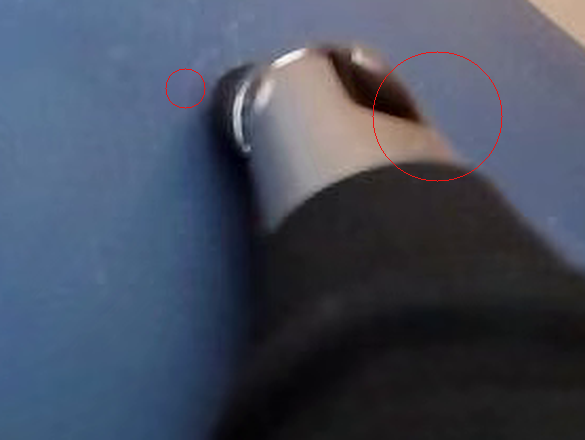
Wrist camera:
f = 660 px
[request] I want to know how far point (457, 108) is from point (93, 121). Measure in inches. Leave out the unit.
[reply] 4
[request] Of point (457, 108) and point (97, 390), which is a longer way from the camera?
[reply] point (457, 108)
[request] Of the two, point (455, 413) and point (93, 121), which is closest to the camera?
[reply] point (455, 413)
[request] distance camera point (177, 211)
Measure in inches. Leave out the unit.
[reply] 3
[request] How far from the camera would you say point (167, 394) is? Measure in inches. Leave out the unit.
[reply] 3
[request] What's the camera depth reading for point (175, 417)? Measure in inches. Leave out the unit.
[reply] 3
